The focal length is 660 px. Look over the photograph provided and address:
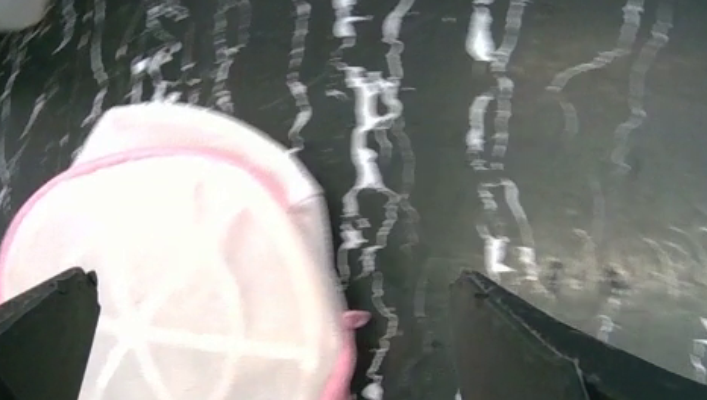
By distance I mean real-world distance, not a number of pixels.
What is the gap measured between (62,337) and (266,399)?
14.2cm

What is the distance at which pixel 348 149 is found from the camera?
12.53 inches

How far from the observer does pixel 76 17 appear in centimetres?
40.5

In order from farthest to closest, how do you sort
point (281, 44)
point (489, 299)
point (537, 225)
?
point (281, 44) > point (537, 225) > point (489, 299)

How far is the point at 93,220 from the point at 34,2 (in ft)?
0.660

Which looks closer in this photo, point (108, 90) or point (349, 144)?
point (349, 144)

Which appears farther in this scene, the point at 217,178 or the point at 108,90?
the point at 108,90

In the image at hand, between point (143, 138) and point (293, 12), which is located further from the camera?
point (293, 12)

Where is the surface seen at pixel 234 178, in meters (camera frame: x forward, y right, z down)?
(0.276, -0.051, -0.009)

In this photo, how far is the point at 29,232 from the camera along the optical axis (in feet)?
0.932

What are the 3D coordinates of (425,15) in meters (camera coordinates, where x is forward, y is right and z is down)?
(0.320, 0.034, -0.089)

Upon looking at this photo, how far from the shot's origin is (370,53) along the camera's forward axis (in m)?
0.326

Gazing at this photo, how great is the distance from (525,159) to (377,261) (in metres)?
0.078

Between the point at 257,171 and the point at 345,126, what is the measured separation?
0.060m

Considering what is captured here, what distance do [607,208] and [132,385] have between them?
0.206 metres

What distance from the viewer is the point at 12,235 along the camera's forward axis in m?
0.287

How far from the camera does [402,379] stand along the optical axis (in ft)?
0.933

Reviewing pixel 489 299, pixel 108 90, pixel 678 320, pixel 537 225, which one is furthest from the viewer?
pixel 108 90

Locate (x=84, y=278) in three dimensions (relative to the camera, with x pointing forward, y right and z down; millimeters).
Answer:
(135, -57, 17)

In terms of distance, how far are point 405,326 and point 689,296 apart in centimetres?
11.0

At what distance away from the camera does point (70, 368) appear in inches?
4.99

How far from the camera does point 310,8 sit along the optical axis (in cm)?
34.4

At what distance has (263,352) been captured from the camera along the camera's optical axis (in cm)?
25.4
